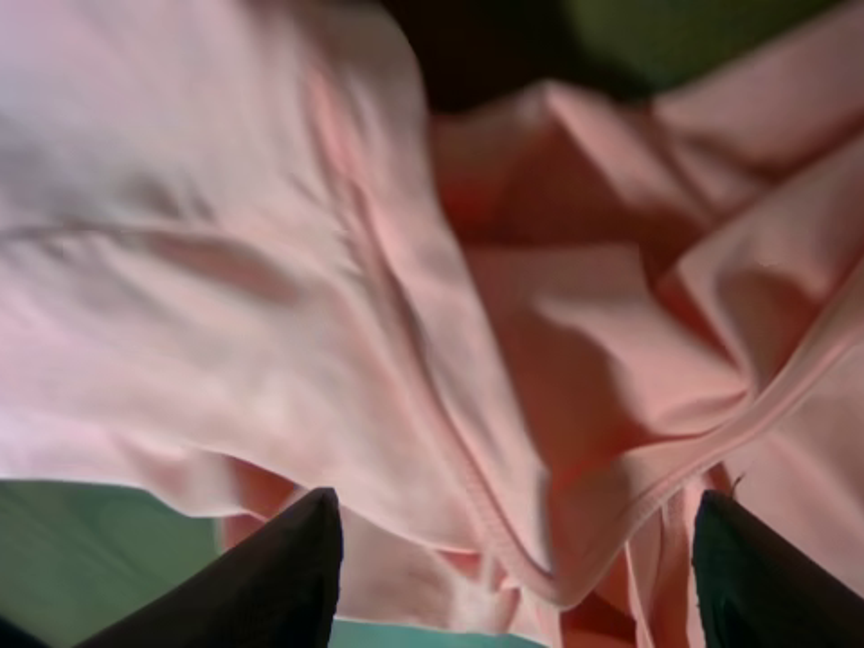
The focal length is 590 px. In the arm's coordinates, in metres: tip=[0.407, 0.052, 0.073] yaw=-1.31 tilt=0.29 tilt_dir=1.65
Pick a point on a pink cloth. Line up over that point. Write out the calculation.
Pink cloth: pixel (546, 303)
Spot straight below the gripper: (564, 424)
Error right in the picture ≈ -0.007 m
Error up in the picture ≈ 0.025 m
Picture right, in the arm's axes = (cos(yaw), sin(yaw)) = (cos(-1.31), sin(-1.31)) = (0.258, -0.966)
Picture up, in the arm's axes = (-sin(yaw), cos(yaw)) = (0.966, 0.258)
Move = error right * picture right + error up * picture up = -0.007 * (0.258, -0.966) + 0.025 * (0.966, 0.258) = (0.022, 0.013) m
New position = tip + move = (0.407, 0.052) + (0.022, 0.013) = (0.429, 0.065) m
Distance to move = sqrt(0.022^2 + 0.013^2) = 0.026 m
Lined up to begin with (within 0.02 m)? 0.026 >= 0.02, so no
